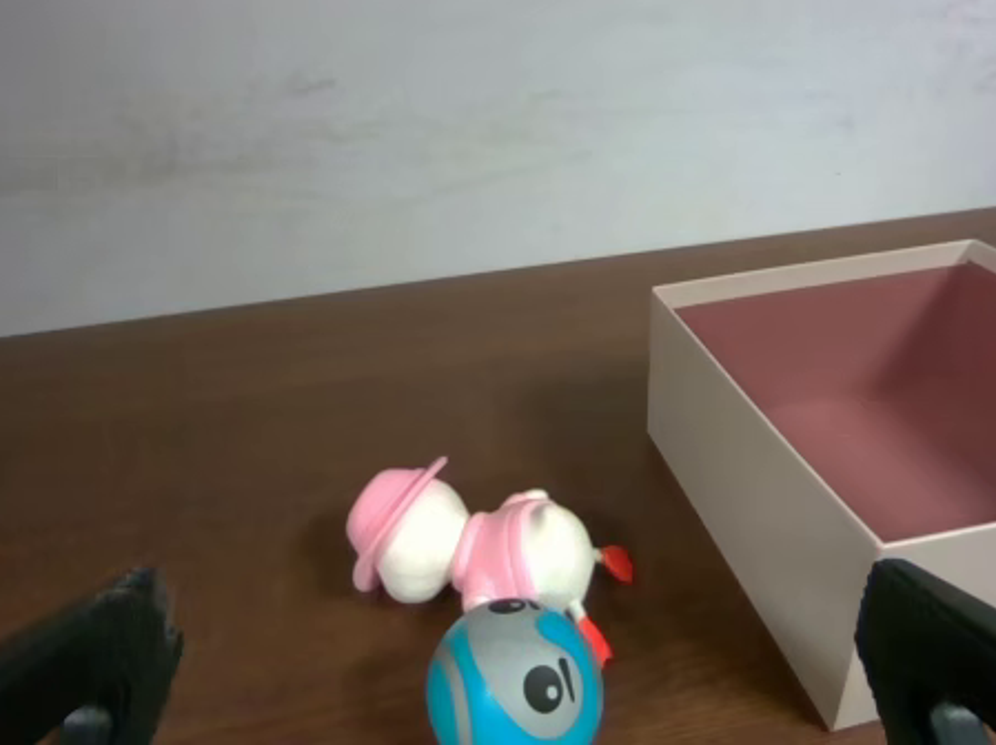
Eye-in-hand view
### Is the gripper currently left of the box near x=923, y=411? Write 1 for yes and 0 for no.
1

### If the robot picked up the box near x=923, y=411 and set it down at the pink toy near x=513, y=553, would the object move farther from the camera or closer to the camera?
closer

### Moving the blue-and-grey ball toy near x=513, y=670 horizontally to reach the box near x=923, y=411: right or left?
right

